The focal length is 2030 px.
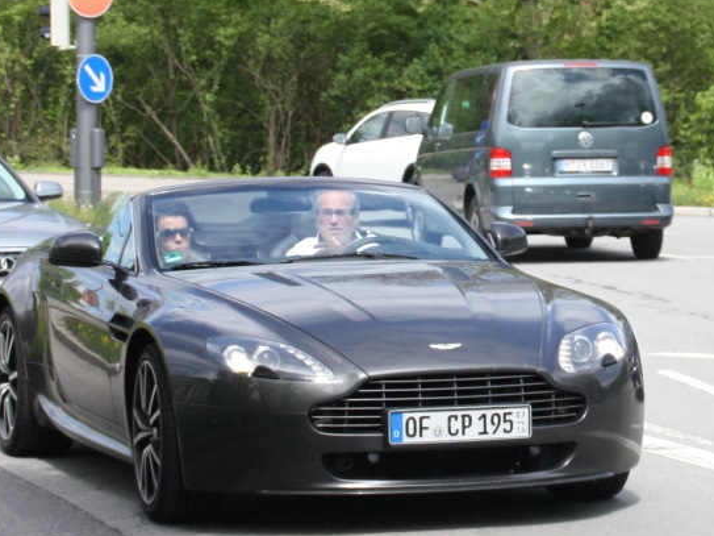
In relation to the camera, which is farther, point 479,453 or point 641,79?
point 641,79

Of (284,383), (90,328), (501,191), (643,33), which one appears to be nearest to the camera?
(284,383)

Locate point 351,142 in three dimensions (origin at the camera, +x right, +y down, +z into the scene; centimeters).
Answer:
(-8, -181, 2941)

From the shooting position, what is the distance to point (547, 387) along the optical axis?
7.50 metres

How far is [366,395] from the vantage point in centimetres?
730

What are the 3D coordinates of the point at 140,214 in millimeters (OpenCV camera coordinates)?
(-963, -239, 9000)

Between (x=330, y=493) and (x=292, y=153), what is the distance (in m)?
36.3

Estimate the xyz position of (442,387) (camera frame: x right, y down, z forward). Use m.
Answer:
(0.31, 0.43, 7.35)

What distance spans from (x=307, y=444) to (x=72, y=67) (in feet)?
122

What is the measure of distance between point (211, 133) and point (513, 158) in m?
23.4

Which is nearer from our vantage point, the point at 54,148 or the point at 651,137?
the point at 651,137

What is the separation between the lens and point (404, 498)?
840cm

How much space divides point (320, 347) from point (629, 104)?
14.5 meters

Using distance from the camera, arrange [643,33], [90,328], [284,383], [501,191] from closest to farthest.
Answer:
[284,383], [90,328], [501,191], [643,33]

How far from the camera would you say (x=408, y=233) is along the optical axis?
29.7 ft

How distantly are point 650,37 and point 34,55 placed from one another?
44.9ft

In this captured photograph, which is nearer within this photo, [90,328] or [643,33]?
[90,328]

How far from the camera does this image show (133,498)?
8.55 metres

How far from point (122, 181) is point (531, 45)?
8632mm

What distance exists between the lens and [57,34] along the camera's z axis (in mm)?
21467

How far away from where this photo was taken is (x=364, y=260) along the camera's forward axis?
8690 mm

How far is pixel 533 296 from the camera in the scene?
8074mm

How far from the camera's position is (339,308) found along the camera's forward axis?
771 cm
